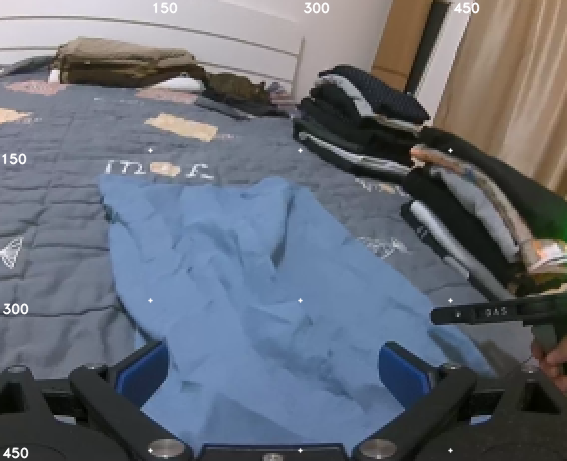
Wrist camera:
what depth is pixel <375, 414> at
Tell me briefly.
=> Close to 25.3 centimeters.
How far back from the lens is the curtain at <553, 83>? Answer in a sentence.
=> The camera is 111.9 centimeters from the curtain at <553, 83>.
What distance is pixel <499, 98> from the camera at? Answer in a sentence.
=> Its depth is about 139.2 centimeters.
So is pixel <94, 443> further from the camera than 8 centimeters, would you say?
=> No
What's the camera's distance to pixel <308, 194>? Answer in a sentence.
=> Its depth is about 65.7 centimeters.
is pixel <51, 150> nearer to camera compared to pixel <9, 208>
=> No
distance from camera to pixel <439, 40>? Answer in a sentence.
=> It's roughly 175.4 centimeters from the lens.
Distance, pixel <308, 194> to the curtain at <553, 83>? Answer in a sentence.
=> That's roughly 132.4 centimeters.
